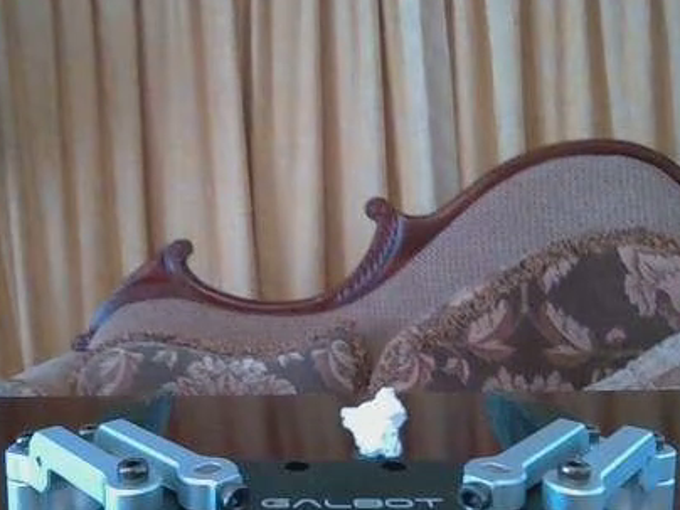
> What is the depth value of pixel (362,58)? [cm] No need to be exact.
Roughly 223cm
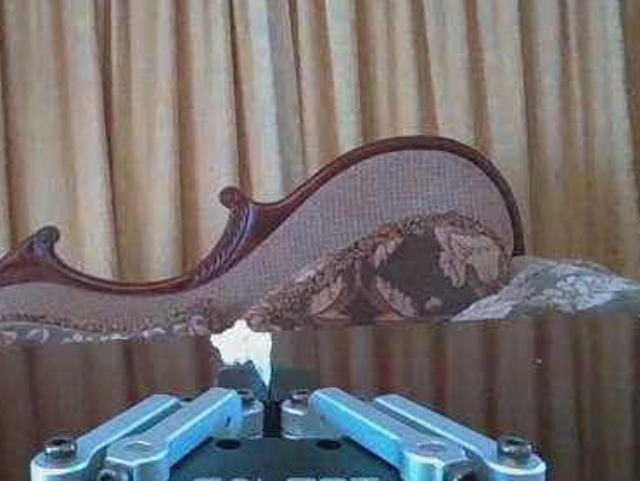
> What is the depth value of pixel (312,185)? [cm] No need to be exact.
Roughly 199cm
